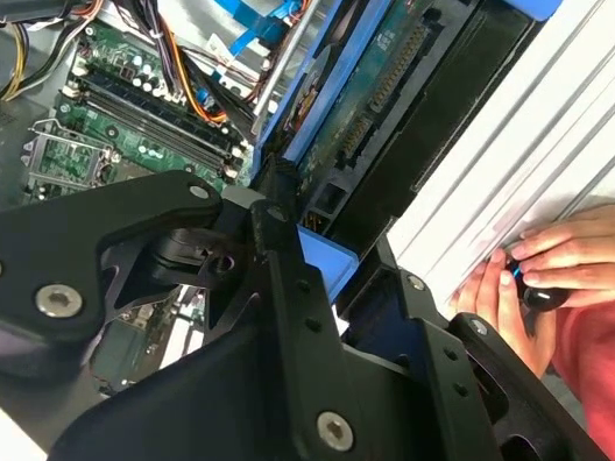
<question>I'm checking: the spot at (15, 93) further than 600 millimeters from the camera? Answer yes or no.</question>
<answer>No.</answer>
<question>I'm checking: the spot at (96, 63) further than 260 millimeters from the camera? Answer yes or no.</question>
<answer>Yes.</answer>
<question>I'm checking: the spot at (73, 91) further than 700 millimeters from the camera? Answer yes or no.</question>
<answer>No.</answer>
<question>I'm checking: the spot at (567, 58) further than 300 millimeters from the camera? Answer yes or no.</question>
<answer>Yes.</answer>
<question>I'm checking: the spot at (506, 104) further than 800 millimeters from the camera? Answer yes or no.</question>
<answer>No.</answer>
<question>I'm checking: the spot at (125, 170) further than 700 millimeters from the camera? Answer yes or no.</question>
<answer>No.</answer>
